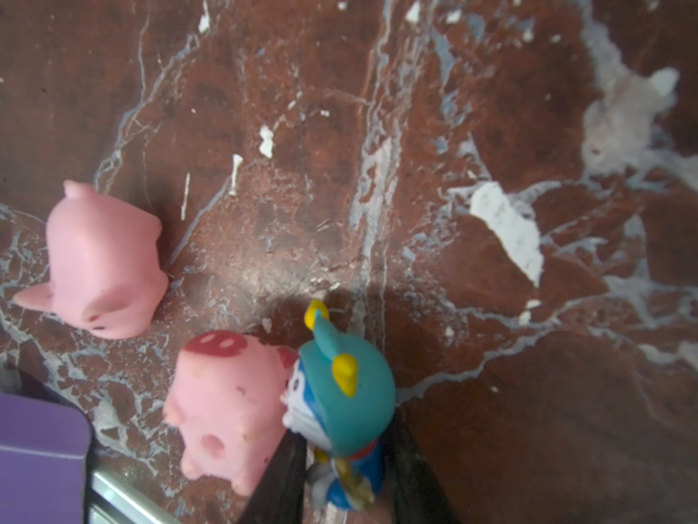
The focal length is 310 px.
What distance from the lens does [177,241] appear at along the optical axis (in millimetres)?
112

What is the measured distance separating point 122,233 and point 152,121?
0.040 m

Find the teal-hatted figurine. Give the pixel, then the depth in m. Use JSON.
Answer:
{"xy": [343, 388], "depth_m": 0.074}

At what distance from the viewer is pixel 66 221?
0.304 feet

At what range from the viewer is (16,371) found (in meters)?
0.147

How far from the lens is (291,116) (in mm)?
94

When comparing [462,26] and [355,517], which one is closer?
[462,26]

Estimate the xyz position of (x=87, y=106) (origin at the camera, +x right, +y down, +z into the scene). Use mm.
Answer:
(-98, -55, 115)

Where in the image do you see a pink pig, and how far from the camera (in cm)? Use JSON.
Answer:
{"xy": [224, 402], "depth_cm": 8.0}

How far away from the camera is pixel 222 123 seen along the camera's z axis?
10.0 cm

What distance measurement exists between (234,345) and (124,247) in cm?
4.8

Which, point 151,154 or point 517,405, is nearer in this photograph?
point 517,405

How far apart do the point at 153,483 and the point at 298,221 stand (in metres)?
0.124

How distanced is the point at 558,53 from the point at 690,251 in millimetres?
52

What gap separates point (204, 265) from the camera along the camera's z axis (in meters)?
0.110

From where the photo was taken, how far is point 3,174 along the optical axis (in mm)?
132

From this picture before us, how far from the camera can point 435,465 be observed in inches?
3.78

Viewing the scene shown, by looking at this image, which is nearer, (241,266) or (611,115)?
(611,115)

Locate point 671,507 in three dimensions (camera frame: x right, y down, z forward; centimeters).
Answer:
(8.1, 5.8, 8.1)
